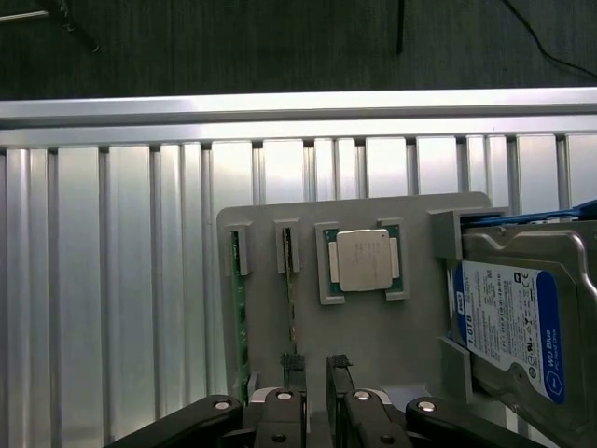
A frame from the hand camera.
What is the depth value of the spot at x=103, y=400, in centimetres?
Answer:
roughly 28 cm
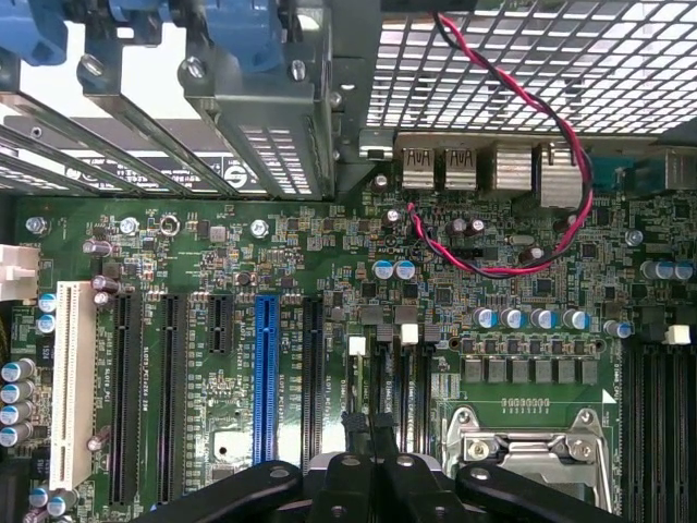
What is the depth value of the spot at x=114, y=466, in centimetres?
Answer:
roughly 18 cm
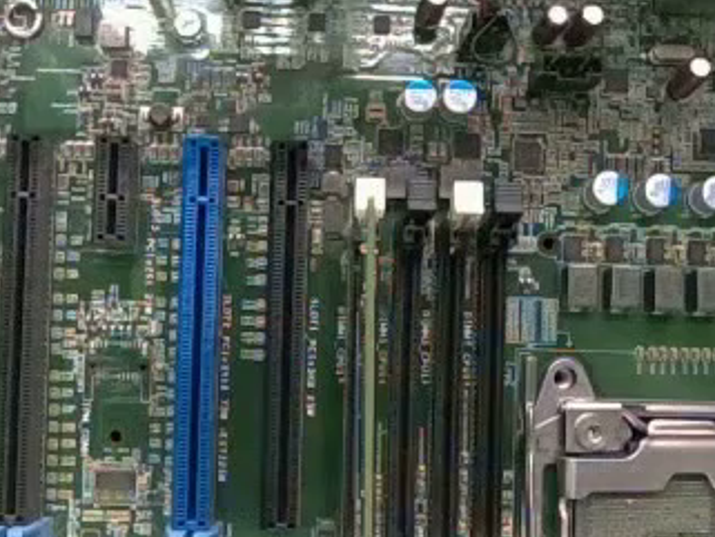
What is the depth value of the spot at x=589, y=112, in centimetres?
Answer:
roughly 22 cm
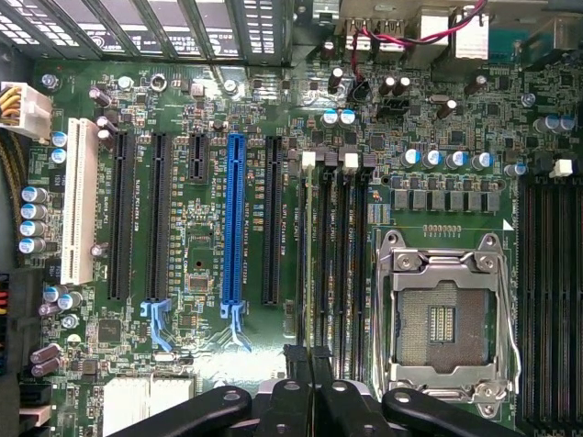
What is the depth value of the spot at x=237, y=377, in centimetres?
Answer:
roughly 20 cm
